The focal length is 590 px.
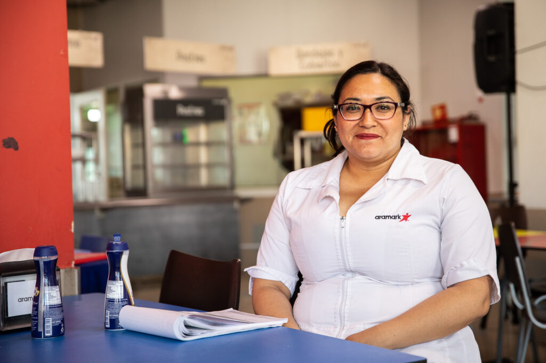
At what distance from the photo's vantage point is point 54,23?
7.11ft

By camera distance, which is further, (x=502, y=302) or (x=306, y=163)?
(x=306, y=163)

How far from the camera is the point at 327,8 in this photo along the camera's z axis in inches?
339

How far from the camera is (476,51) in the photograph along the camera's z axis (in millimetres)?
5273

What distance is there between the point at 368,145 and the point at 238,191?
20.7 feet

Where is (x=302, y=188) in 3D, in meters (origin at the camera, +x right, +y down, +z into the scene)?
(0.10, 0.02, 1.92)

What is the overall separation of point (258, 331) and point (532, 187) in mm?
4030

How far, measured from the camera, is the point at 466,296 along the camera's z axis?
5.13 feet

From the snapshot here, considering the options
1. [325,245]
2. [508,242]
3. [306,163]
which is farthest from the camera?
[306,163]

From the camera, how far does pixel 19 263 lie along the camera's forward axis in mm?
1508

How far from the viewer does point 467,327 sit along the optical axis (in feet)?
5.44

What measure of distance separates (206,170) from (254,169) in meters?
2.37

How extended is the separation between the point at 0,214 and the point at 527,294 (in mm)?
2404

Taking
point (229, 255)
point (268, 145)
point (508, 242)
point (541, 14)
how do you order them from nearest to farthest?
point (508, 242) → point (541, 14) → point (229, 255) → point (268, 145)

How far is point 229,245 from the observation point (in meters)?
6.83

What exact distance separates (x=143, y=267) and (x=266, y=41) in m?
3.82

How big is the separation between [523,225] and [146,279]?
13.0 feet

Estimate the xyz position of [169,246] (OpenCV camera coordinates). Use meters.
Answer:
(-1.16, 0.72, 6.52)

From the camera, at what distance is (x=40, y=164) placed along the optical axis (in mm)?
2131

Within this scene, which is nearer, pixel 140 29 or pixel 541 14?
pixel 541 14

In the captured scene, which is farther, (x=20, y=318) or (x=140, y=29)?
(x=140, y=29)

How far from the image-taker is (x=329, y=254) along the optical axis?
68.3 inches

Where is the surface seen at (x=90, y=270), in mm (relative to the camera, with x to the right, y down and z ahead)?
(-933, 456, 2990)
